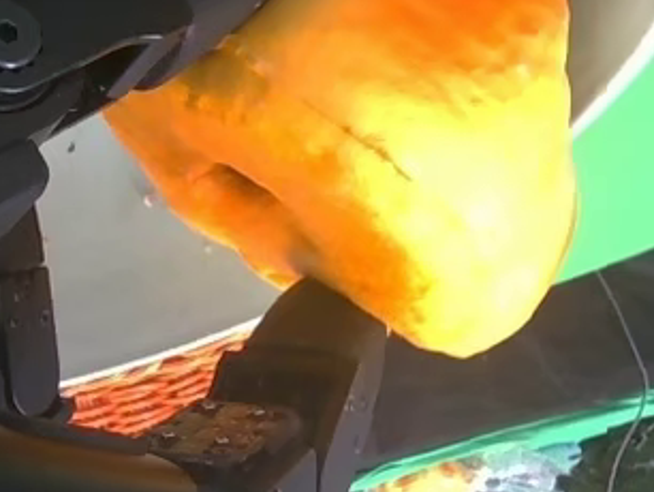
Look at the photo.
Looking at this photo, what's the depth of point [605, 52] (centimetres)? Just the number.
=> 12.0
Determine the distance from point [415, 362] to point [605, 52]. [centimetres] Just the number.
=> 78.8
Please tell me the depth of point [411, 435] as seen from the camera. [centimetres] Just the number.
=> 87.4
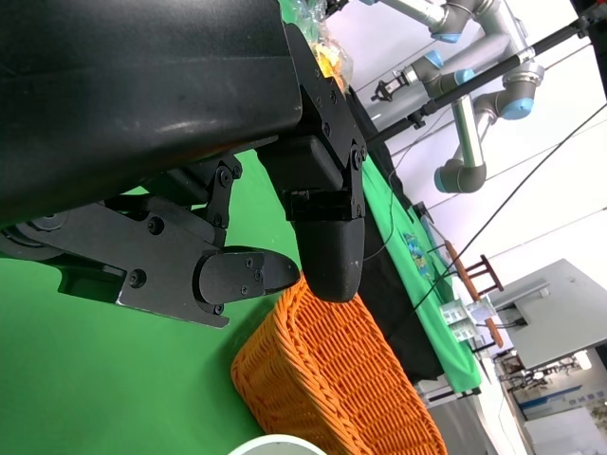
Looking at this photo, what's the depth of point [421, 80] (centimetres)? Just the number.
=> 128.8
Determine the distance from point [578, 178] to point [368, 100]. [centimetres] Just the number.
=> 106.2
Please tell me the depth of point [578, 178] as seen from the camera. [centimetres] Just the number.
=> 165.8
